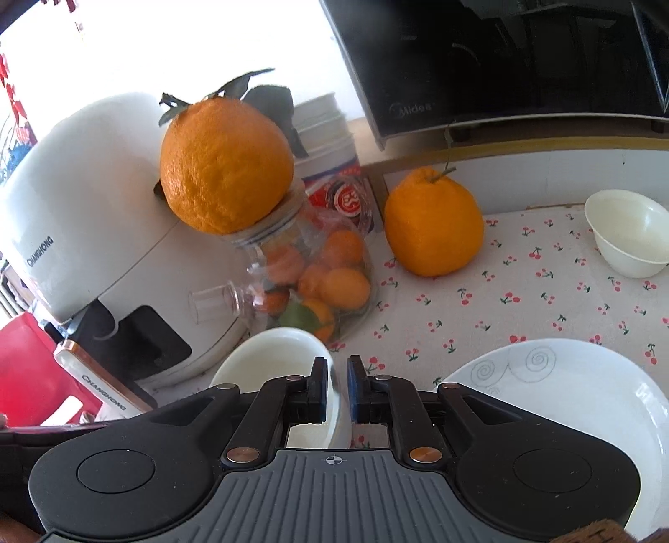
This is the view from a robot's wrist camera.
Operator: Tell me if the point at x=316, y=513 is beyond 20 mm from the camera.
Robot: Yes.
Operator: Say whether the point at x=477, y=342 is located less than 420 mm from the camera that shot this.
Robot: Yes.
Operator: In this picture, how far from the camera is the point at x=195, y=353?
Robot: Approx. 283 mm.
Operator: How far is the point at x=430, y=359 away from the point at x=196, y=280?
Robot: Approx. 212 mm.
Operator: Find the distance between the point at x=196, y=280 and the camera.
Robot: Approx. 266 mm.
